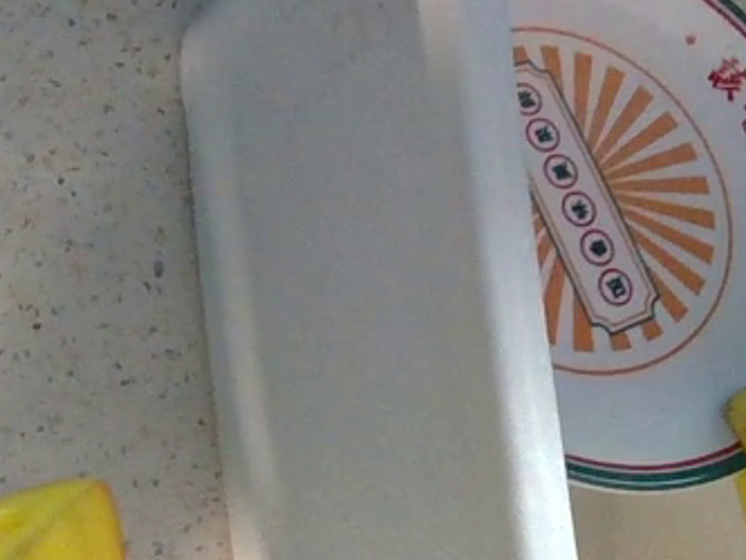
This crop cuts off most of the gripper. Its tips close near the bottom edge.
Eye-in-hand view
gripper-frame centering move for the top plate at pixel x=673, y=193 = Right by 6.6 centimeters; down by 4.7 centimeters.
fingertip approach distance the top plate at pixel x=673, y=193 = 18.2 centimeters.
